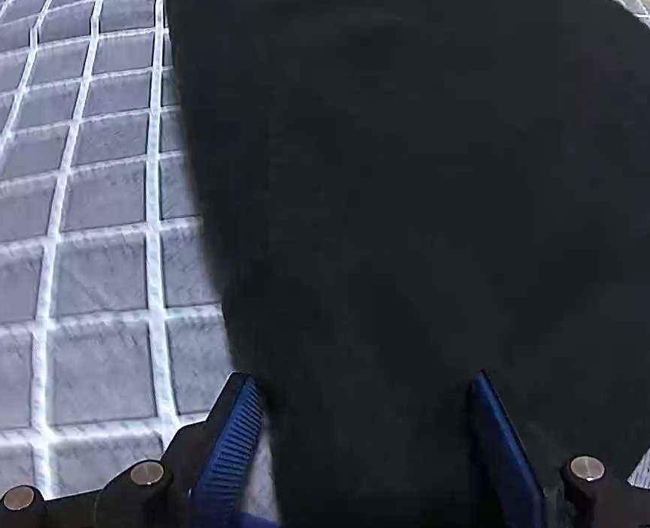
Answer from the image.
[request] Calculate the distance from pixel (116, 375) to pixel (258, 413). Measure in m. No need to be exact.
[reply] 0.05
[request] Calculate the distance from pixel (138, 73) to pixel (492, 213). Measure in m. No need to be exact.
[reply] 0.20
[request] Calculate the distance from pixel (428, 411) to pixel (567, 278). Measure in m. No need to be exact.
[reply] 0.07
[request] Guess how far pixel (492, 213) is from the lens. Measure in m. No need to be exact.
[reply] 0.15
